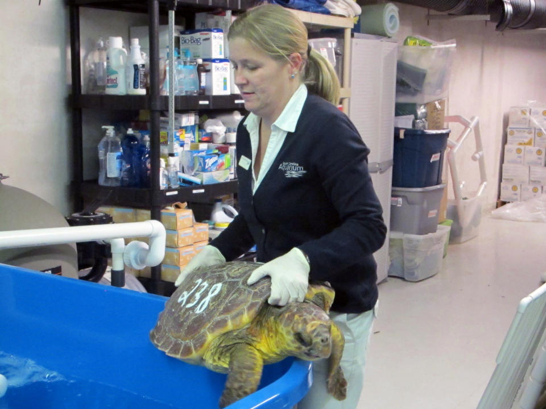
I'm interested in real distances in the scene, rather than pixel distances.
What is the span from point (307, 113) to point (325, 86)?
0.53ft

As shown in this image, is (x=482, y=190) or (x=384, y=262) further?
(x=482, y=190)

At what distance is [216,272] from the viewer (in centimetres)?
129

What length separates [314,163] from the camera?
128cm

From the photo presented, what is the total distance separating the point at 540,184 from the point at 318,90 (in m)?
5.97

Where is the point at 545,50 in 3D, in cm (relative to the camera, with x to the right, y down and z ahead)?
(337, -191, 789)

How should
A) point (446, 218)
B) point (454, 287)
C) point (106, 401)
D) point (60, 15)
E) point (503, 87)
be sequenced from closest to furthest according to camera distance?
point (106, 401)
point (60, 15)
point (454, 287)
point (446, 218)
point (503, 87)

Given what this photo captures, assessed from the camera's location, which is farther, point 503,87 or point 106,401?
point 503,87

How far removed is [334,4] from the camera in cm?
358

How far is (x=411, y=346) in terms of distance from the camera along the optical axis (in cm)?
327

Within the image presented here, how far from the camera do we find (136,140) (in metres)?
2.85

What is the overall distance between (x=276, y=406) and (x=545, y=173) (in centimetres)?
637

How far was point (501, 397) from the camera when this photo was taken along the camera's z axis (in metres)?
1.44

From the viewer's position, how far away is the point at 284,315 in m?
1.13

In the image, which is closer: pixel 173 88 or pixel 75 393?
pixel 75 393

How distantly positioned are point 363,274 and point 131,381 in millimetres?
555

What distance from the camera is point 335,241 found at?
1228 millimetres

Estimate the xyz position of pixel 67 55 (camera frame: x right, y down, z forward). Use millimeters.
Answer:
(-937, -678, 2898)

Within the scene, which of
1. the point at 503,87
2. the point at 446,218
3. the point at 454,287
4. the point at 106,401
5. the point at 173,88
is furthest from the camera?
the point at 503,87

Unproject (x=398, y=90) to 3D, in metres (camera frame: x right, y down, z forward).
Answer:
(0.89, -0.81, 4.53)

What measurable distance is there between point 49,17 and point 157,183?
88 centimetres

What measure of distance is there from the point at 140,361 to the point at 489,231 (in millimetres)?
5158

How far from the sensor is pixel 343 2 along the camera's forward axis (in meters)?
3.63
